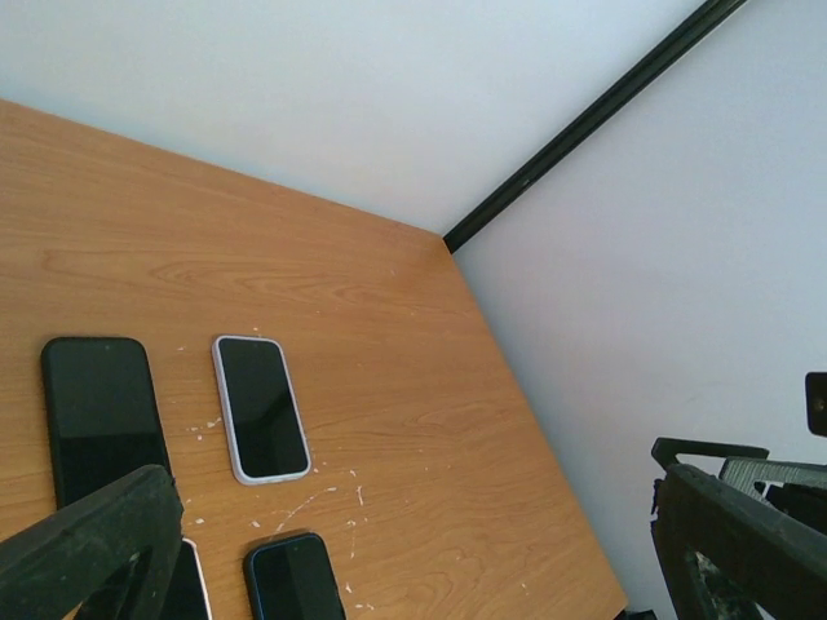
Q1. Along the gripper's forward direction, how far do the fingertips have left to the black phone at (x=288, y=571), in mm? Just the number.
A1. 212

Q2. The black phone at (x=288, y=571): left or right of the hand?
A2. left

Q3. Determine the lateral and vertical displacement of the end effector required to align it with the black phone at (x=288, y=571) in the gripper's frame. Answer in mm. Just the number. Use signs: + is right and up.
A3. [-103, -294]

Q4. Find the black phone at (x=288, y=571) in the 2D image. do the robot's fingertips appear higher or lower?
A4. higher

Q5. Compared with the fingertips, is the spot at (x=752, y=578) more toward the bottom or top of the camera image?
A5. bottom

